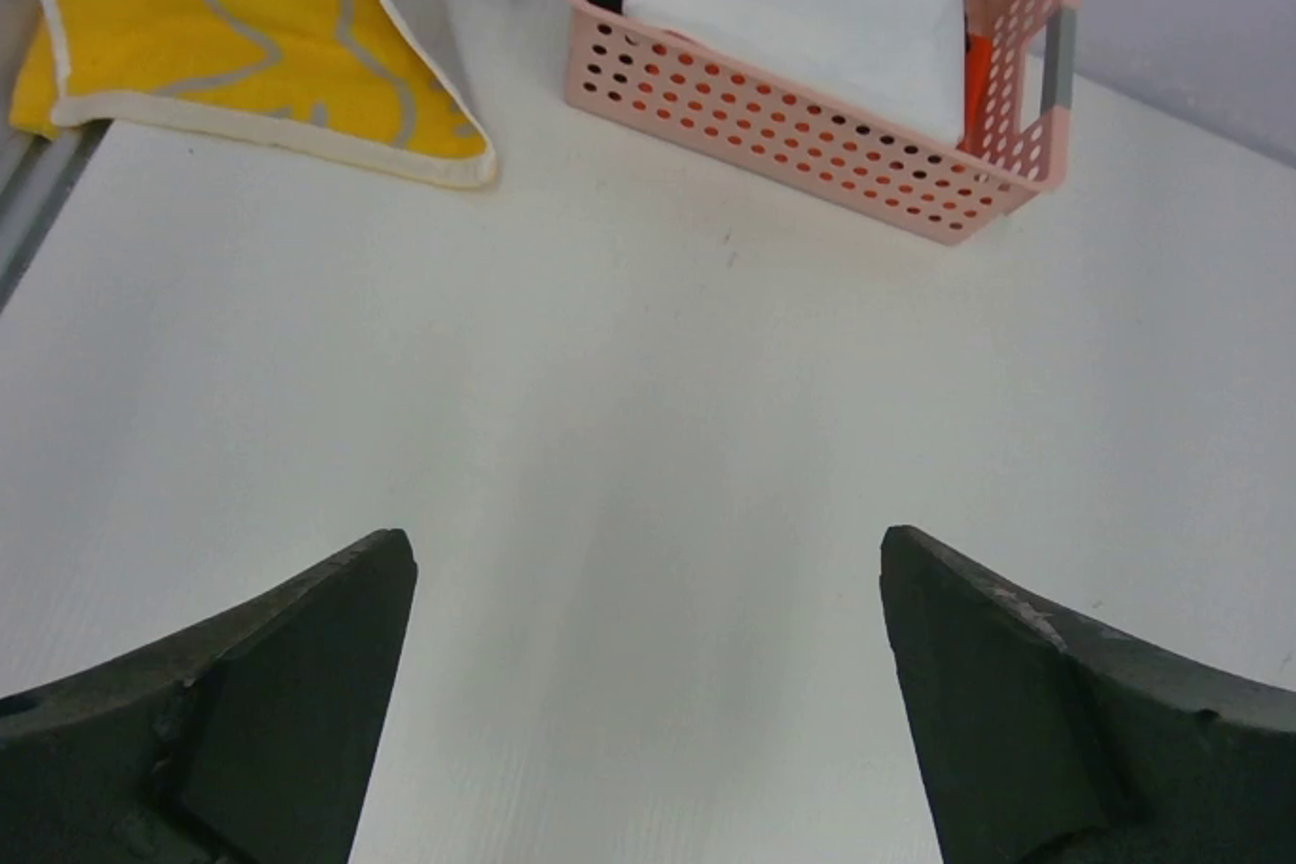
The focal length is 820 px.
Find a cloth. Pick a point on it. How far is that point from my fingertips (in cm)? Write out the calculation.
Where the fingertips would meet: at (644, 546), depth ≈ 14.9 cm
Cloth: at (315, 71), depth ≈ 43.1 cm
Ahead = object depth − fingertip depth = 43.1 − 14.9 = 28.2 cm
Right of the fingertips ≈ -17.8 cm
Down from the fingertips ≈ -21.7 cm
Distance = √(ahead² + right² + down²) = √(28.2² + (-17.8)² + (-21.7)²) = 39.8 cm
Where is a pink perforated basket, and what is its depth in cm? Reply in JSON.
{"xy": [656, 82], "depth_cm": 45.1}
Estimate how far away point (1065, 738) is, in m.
0.083
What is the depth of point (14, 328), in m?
0.375
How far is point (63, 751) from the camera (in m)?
0.061
